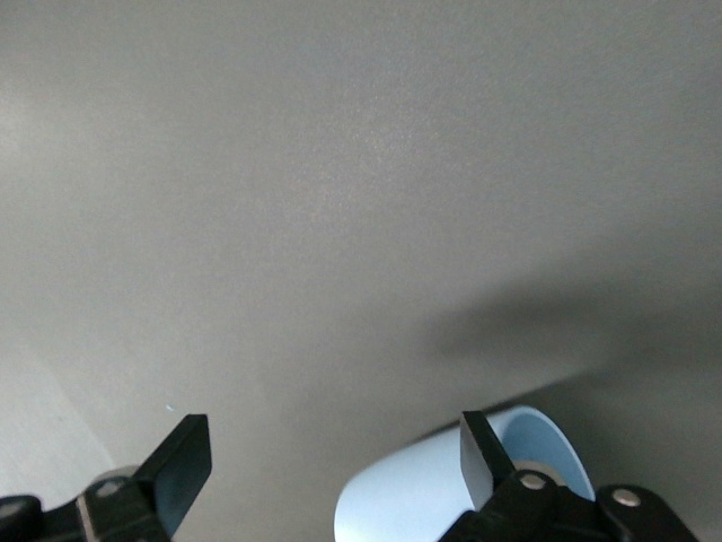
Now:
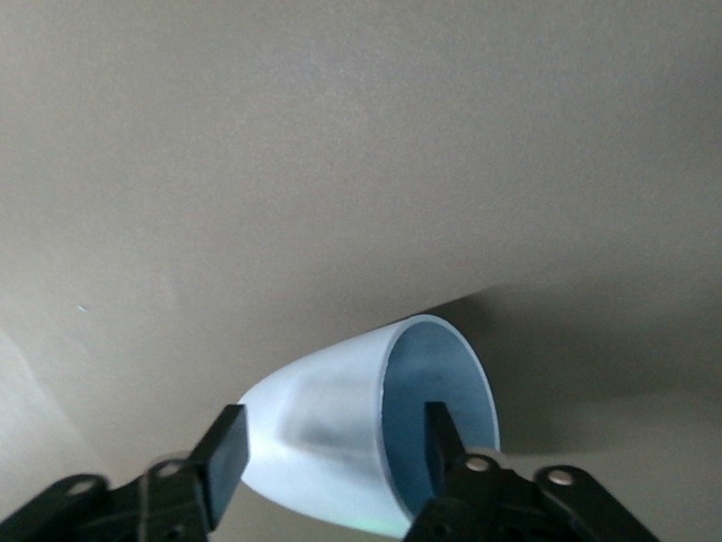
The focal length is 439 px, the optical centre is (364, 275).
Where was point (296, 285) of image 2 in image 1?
[382, 379]
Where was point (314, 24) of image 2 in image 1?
[392, 163]
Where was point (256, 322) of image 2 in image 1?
[344, 414]
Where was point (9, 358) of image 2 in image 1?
[93, 455]
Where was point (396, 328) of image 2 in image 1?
[499, 423]
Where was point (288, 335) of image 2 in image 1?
[375, 425]
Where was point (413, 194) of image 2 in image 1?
[492, 297]
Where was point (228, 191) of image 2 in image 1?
[315, 300]
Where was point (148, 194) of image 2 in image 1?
[238, 305]
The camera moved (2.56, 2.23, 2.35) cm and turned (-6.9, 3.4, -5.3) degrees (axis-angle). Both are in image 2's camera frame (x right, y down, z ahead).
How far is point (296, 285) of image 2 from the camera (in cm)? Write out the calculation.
Match in image 1: (382, 379)
Lens distortion: small
Without the rotation = (382, 379) rotated by (6.9, -3.4, 5.3) degrees = (349, 325)
Disparity in x = 349 - 296 = 53 px
Pixels from centre = 349 - 364 = -15 px
Depth = (focal length * move right - pixels from centre * move ahead) / disparity = (439 * 2.56 - (-15) * 2.35) / 53 = (1123.84 - (-35.25)) / 53 = 1159.09 / 53 = 21.9 cm
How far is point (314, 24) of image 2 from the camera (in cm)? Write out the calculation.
Match in image 1: (392, 163)
Lens distortion: small
Without the rotation = (392, 163) rotated by (6.9, -3.4, 5.3) degrees = (380, 107)
Disparity in y = 107 - 24 = 83 px
Pixels from centre = 107 - 275 = -168 px
Depth = (focal length * move down - pixels from centre * move ahead) / disparity = (439 * 2.23 - (-168) * 2.35) / 83 = (978.97 - (-394.8)) / 83 = 1373.77 / 83 = 16.6 cm
